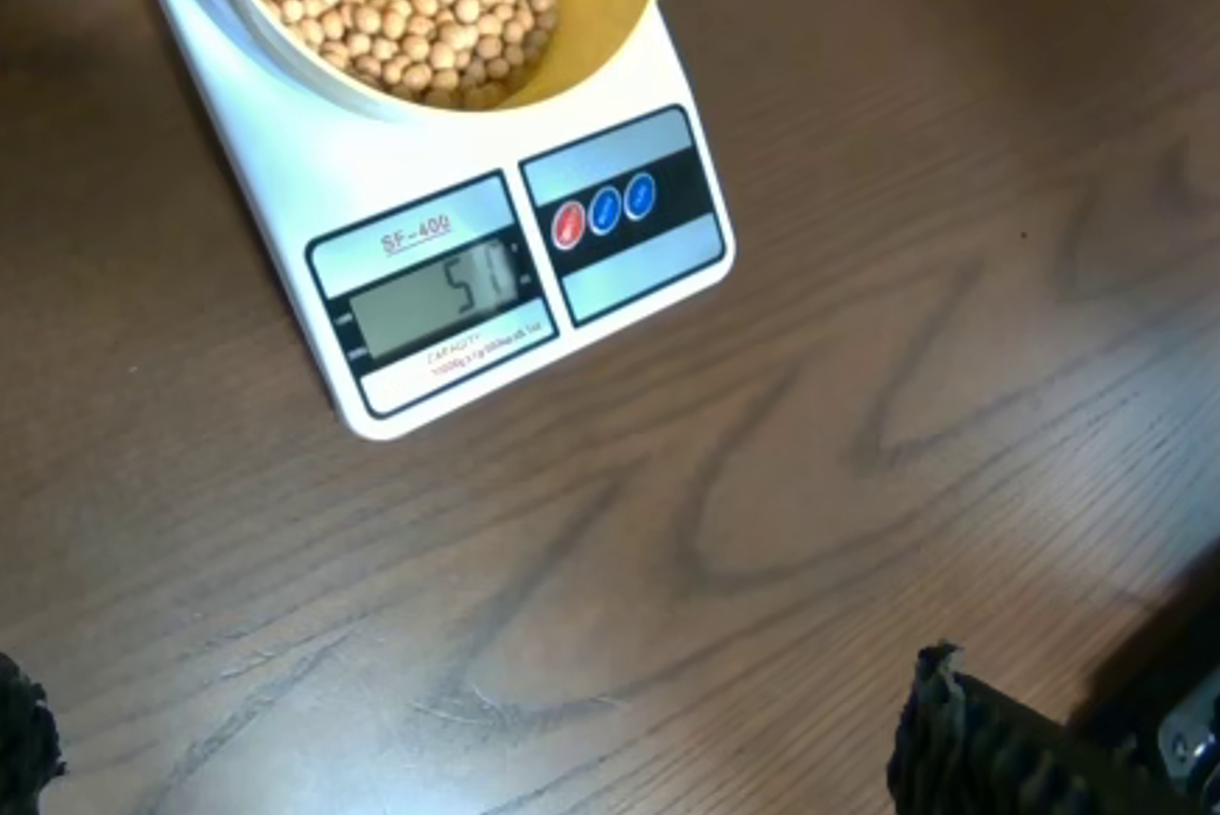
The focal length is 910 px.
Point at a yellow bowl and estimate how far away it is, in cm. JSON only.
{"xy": [600, 23], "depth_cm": 25.4}
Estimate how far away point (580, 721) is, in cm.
30.4
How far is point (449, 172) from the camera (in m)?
0.271
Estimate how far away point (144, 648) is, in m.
0.253
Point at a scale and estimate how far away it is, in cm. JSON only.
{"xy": [482, 242], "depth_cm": 27.7}
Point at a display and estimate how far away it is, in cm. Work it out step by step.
Position in the image: (457, 289)
Edge pixels: (362, 328), (510, 268)
Span in the image = √((510 - 362)² + (328 - 268)²) = 160 px
Real span ≈ 5.0 cm
Distance from the camera = focal length × real span / span in the image = 910 × 5.0 / 160 = 28.4 cm
